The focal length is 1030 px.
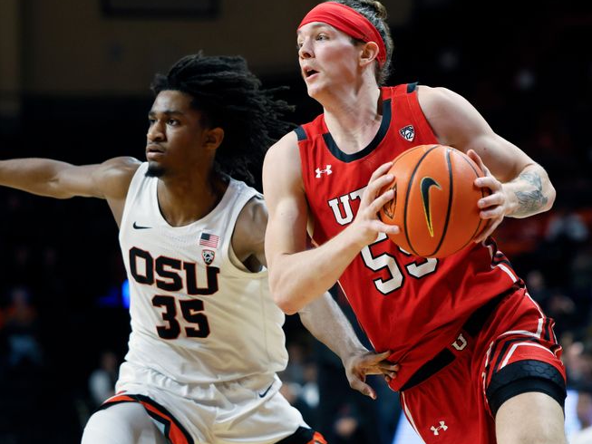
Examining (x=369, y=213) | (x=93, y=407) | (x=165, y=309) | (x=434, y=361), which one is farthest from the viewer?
(x=93, y=407)

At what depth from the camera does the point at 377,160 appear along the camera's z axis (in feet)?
11.8

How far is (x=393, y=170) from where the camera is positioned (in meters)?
3.14

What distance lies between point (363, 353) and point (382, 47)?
3.75ft

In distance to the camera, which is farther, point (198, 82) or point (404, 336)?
point (198, 82)

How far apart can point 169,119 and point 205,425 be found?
1.33m

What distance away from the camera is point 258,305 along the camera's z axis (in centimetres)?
442

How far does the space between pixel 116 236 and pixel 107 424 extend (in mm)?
12668

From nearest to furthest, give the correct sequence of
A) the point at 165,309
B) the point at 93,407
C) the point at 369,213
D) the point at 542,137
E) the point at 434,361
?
the point at 369,213 < the point at 434,361 < the point at 165,309 < the point at 93,407 < the point at 542,137

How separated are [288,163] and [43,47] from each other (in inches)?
574

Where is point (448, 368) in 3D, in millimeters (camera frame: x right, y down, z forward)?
(534, 513, 3613)

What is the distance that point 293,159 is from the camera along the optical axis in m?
3.71

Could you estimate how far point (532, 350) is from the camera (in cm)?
337

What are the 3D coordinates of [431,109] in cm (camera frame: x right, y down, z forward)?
(48, -40, 365)

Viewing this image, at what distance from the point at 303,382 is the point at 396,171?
9.30 metres

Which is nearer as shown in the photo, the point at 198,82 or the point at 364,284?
the point at 364,284

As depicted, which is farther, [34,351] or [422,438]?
[34,351]

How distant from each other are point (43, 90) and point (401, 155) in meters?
15.0

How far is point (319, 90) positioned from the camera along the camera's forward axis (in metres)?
3.67

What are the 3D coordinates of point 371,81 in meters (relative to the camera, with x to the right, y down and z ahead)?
(0.28, -0.52, 3.80)

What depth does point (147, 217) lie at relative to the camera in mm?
4428

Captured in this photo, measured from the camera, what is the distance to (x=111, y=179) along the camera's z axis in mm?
4522

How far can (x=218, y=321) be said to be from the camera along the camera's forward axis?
4.34 meters
